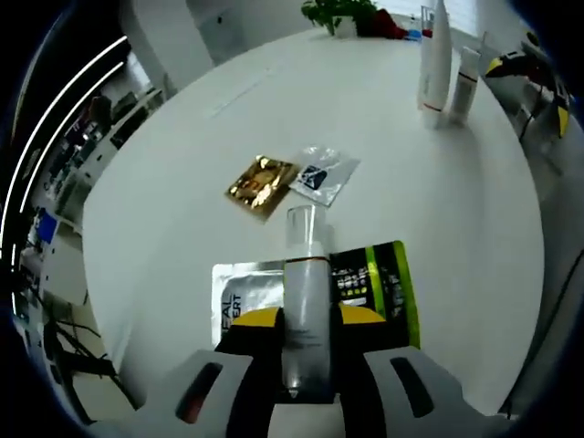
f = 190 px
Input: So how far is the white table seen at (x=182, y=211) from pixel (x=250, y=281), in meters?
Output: The direct distance between the white table seen at (x=182, y=211) and pixel (x=250, y=281) works out to 0.134 m.
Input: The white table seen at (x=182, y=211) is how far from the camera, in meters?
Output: The white table seen at (x=182, y=211) is at a depth of 0.210 m.
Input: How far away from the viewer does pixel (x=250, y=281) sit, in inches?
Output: From the lens, pixel (x=250, y=281) is about 5.8 in away.
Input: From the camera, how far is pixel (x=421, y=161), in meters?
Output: From where the picture was taken, pixel (x=421, y=161) is about 0.169 m away.
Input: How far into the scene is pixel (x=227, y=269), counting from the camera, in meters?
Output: Along the camera's viewing axis, pixel (x=227, y=269) is 0.158 m out.
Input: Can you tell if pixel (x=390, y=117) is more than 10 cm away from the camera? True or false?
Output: True.
